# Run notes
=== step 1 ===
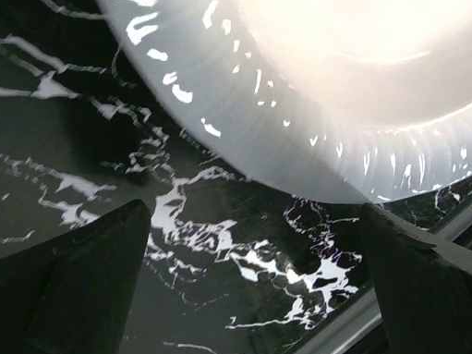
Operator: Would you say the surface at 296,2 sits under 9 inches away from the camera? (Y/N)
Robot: Y
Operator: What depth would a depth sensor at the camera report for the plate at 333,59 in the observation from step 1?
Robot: I'd say 5.3 inches.
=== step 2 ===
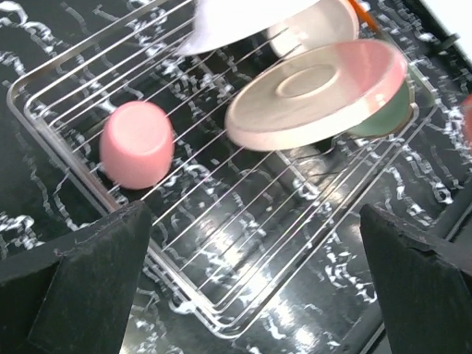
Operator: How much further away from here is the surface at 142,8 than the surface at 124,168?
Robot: by 5.3 inches
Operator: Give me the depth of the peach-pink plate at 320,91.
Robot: Looks like 14.2 inches.
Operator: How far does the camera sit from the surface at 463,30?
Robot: Roughly 24.2 inches.
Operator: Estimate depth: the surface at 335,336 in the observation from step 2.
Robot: 18.6 inches or so.
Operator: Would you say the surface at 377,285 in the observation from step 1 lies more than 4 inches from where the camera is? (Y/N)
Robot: Y
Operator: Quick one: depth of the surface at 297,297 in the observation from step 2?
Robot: It's roughly 18.5 inches from the lens.
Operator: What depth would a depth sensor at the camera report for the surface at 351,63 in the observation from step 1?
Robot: That's 5.4 inches.
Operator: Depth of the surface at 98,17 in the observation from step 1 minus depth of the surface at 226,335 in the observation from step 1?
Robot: I'd say -4.5 inches.
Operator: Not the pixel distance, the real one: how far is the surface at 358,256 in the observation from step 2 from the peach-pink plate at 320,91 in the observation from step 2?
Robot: Somewhere around 10.3 inches.
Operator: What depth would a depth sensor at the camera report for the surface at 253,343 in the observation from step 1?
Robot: The surface at 253,343 in the observation from step 1 sits about 9.9 inches away.
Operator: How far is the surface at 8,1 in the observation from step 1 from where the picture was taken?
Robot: Close to 4.5 inches.
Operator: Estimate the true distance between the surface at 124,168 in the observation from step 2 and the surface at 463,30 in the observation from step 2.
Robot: Around 25.1 inches, point to point.
